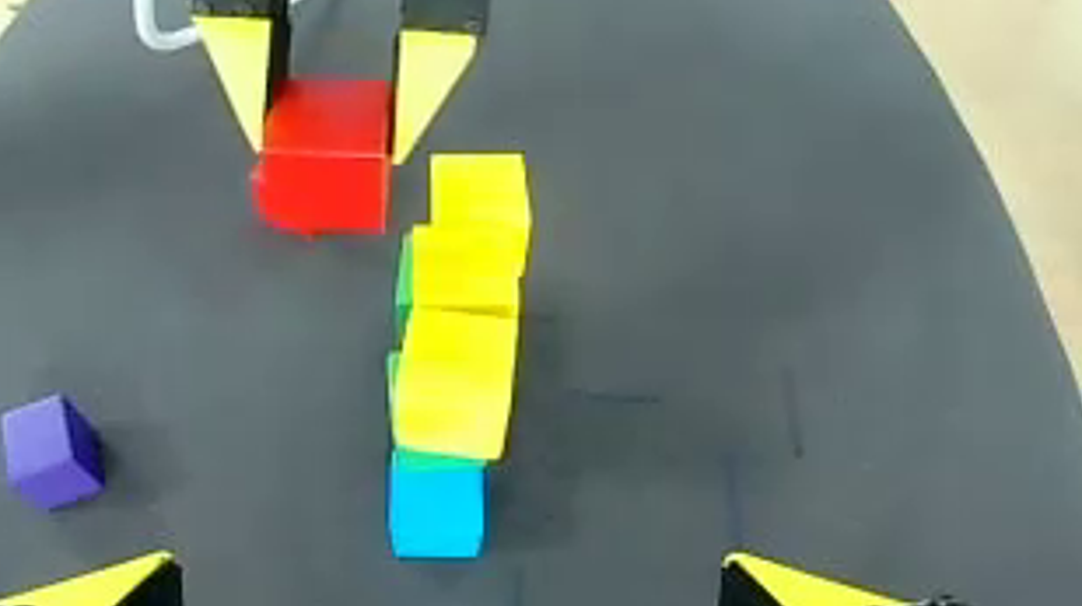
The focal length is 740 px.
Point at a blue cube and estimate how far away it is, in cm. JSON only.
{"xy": [435, 506], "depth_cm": 23.3}
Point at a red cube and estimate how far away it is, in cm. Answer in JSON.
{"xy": [327, 141], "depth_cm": 17.4}
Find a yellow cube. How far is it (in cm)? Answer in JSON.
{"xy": [460, 359], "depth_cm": 19.7}
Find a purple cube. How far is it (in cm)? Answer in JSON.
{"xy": [54, 464], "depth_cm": 23.2}
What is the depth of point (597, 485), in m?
0.27
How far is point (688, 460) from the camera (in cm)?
27.6
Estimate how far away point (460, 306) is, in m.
0.21
